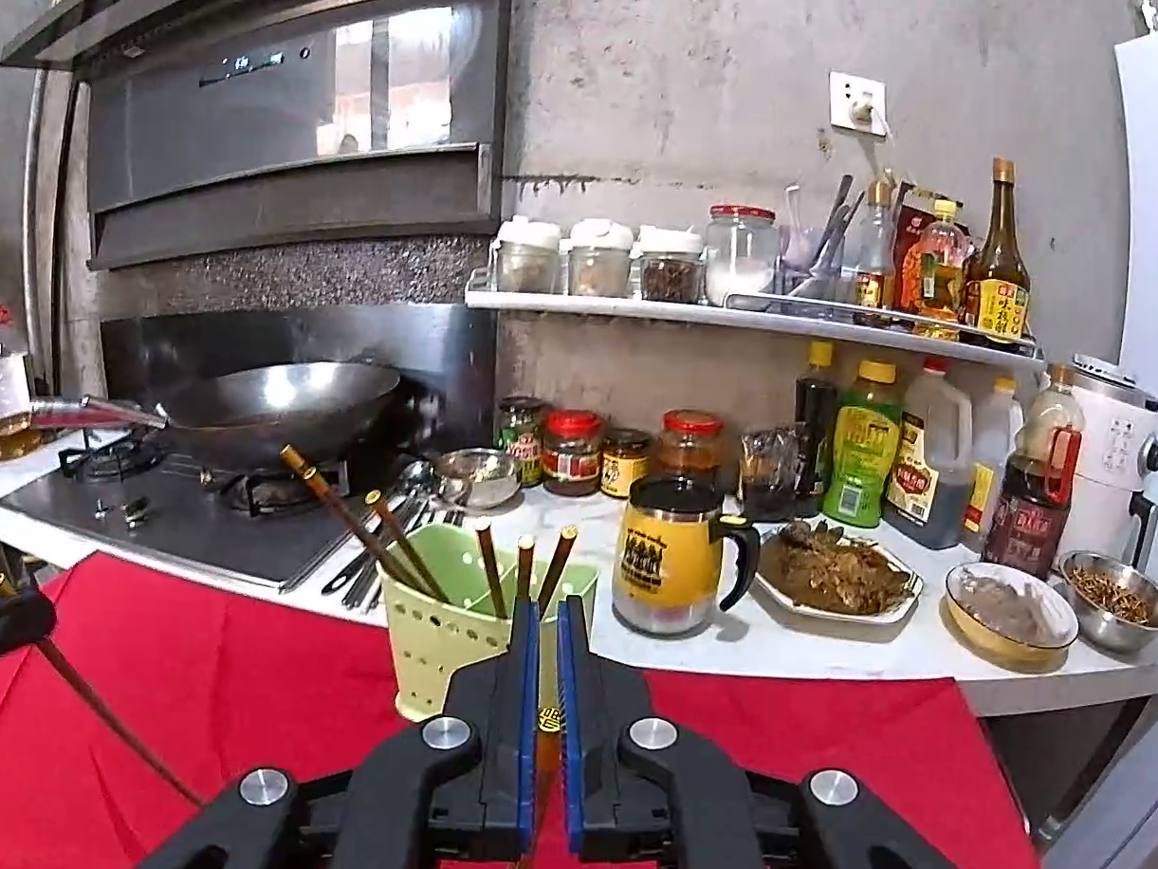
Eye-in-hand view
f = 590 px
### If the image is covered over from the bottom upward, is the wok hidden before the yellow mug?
No.

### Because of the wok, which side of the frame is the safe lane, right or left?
Right.

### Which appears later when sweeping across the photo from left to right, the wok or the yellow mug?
The yellow mug.

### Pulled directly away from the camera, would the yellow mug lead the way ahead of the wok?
No.

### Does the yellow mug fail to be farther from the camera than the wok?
Yes.

